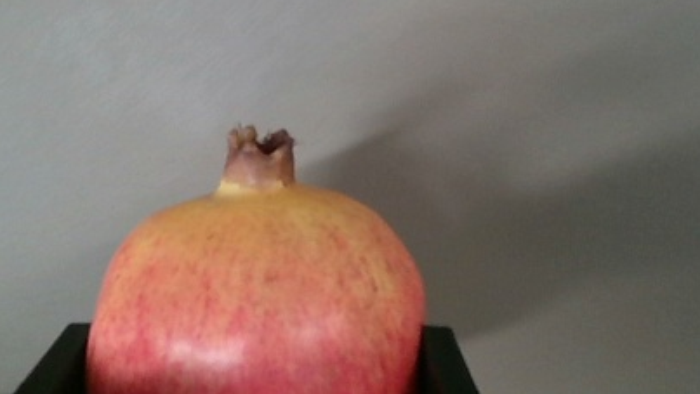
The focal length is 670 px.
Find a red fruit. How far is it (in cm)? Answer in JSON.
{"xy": [256, 339], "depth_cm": 12.4}
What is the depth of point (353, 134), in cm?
23.4
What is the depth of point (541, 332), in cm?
23.2
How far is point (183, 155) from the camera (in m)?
0.245
